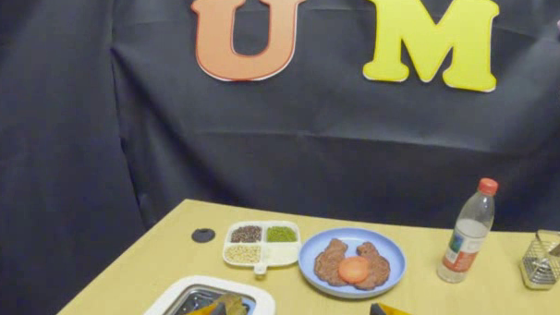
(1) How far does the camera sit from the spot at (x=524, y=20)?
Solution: ~19.9 inches.
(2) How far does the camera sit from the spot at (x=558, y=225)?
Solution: ~25.1 inches.
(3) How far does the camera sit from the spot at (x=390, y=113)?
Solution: ~28.4 inches.
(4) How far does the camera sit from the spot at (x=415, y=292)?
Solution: ~17.6 inches.
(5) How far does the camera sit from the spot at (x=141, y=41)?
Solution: ~28.6 inches.
